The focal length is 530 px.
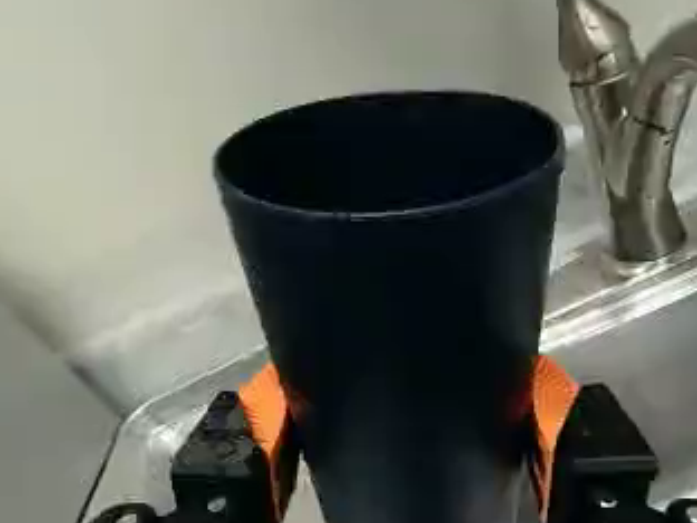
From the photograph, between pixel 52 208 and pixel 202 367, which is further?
pixel 202 367

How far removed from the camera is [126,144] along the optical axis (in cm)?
45.4

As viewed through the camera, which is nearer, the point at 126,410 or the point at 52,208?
the point at 52,208

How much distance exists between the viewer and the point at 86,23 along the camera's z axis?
1.365 feet

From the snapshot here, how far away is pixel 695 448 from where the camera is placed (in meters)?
0.406

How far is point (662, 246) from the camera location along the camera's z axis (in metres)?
0.373

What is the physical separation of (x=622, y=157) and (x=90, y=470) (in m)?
0.470

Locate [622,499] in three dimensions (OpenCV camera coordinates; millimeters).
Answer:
(62, 55, 115)

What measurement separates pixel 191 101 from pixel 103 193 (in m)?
0.110

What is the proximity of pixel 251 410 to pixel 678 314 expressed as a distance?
0.345 m

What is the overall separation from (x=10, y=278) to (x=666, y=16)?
1.975ft

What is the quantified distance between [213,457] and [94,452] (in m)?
0.400

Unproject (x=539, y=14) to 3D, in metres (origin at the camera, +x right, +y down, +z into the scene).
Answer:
(0.153, -0.197, 0.417)

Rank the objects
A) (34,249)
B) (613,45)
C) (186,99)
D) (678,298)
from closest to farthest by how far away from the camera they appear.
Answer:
(613,45), (678,298), (186,99), (34,249)

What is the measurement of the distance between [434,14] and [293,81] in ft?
0.403

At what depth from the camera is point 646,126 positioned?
0.288 meters

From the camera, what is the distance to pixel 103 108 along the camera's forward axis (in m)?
0.442

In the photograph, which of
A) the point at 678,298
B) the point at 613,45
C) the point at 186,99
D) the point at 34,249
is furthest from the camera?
the point at 34,249

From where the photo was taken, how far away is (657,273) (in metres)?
0.375

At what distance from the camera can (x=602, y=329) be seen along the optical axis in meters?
0.376

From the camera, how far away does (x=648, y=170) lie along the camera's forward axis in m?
0.325

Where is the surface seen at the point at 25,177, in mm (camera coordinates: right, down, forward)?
(-260, -67, 463)
